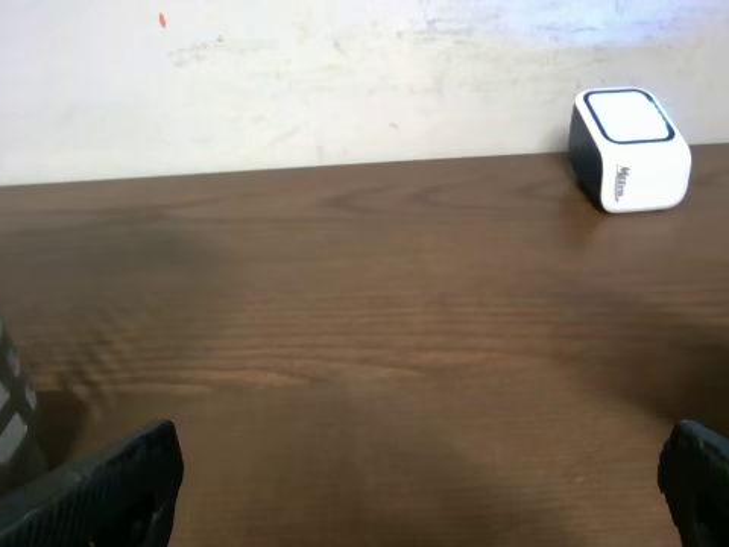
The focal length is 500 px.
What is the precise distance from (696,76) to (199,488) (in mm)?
642

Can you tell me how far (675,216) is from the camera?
44.4cm

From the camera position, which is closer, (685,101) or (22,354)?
(22,354)

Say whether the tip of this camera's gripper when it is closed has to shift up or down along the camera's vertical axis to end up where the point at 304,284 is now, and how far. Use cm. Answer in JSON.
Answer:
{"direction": "up", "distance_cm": 2.5}

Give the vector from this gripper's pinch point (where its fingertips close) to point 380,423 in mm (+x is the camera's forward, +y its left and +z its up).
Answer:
(193, -1, -53)

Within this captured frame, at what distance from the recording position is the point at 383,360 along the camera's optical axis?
32.8 centimetres

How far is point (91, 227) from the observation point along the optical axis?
20.21 inches

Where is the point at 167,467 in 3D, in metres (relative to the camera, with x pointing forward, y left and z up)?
(0.095, 0.036, -0.036)

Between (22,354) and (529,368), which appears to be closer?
(529,368)

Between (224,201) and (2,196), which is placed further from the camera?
(2,196)

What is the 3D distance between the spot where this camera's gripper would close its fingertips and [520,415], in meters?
0.210

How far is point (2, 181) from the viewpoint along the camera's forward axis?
0.610 meters

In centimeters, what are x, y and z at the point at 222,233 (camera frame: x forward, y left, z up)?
(48.3, 13.2, 3.8)

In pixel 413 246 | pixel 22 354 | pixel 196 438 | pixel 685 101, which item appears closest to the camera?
pixel 196 438

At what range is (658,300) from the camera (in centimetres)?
35.0

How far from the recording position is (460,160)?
0.586m

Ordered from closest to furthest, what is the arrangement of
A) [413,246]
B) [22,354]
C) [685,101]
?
[22,354], [413,246], [685,101]

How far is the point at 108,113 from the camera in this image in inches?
22.24

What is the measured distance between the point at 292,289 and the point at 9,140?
1.344 ft

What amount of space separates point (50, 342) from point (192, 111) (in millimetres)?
297

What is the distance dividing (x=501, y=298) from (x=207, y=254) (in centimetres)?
26.0

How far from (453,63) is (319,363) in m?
0.374

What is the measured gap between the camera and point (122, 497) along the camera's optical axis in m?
0.081

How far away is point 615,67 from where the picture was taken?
531 mm

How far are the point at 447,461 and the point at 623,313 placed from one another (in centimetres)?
17.9

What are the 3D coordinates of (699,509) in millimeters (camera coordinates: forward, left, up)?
(79, -58, -41)

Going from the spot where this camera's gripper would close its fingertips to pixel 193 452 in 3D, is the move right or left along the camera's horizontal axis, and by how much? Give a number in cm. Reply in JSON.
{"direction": "left", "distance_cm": 10.3}
